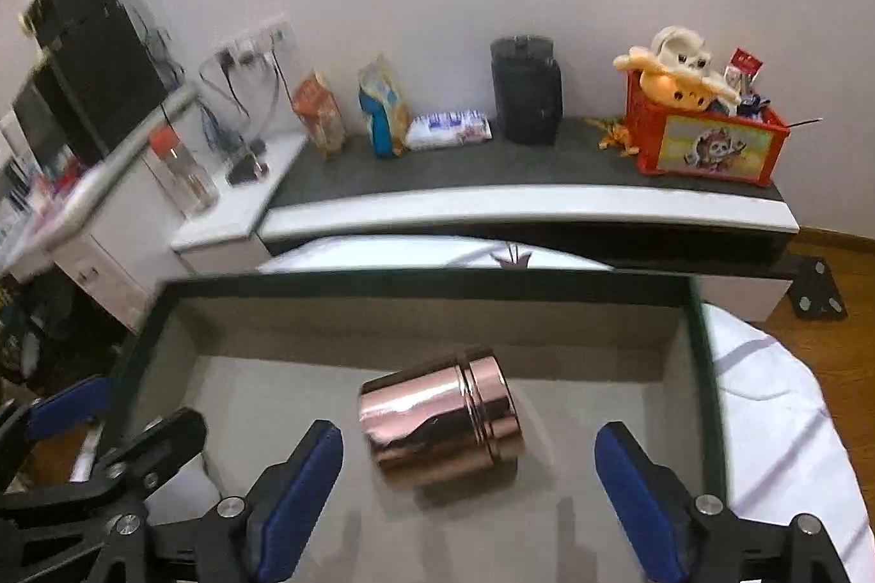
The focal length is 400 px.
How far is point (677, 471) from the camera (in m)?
0.128
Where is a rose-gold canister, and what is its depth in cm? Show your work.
Pixel: (440, 419)
Edges: (368, 443), (512, 398)
Size in pixels = √((512 - 368)² + (443 - 398)²) = 151 px
Actual size ≈ 5.1 cm
Depth = focal length × actual size / size in pixels = 400 × 5.1 / 151 = 13.5 cm
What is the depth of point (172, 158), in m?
0.666
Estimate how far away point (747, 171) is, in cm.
62.4
